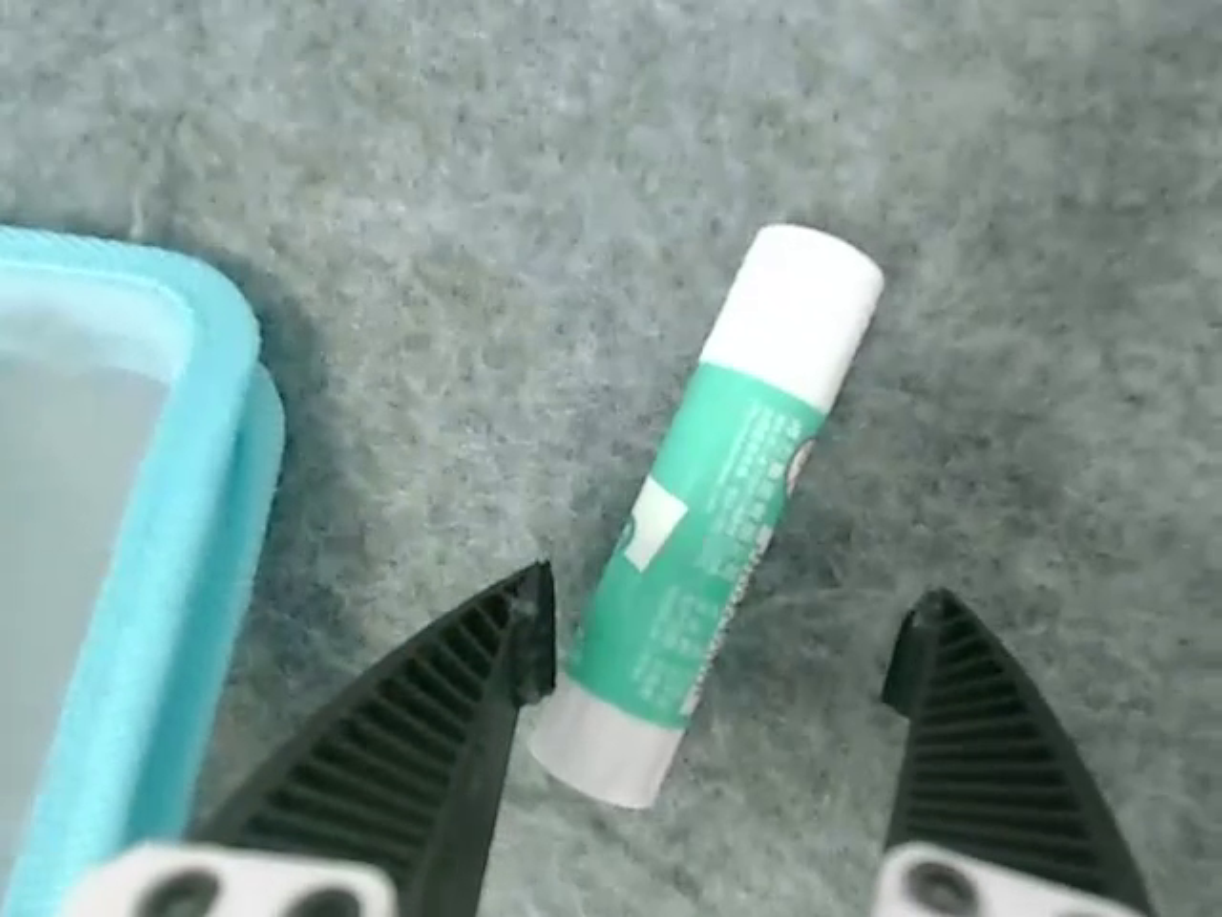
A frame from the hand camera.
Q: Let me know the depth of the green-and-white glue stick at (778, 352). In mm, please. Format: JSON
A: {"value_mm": 121}
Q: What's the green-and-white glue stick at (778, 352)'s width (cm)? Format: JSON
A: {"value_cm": 2.0}
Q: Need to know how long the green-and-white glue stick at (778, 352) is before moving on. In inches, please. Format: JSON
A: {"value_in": 3.3}
